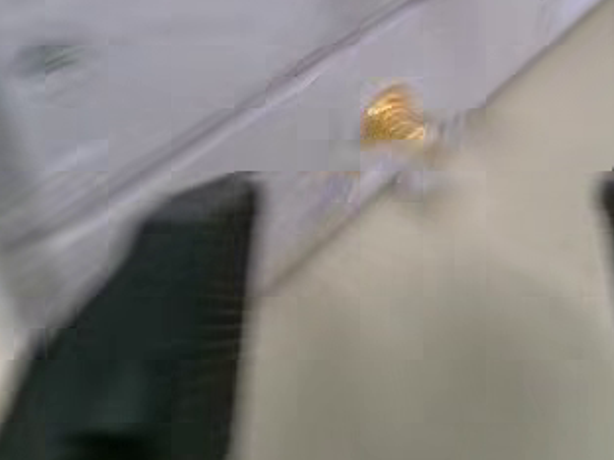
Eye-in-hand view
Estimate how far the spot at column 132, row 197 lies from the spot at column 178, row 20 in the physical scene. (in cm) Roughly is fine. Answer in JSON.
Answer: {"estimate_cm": 3}
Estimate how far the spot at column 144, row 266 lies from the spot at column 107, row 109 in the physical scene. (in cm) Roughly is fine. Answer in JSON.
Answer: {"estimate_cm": 3}
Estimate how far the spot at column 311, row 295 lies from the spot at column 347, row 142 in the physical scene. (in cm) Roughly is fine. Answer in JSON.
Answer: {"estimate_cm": 4}
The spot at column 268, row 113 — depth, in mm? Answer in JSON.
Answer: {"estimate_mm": 126}
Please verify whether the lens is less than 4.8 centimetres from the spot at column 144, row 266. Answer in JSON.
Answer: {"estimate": false}
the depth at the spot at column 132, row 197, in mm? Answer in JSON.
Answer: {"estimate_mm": 112}
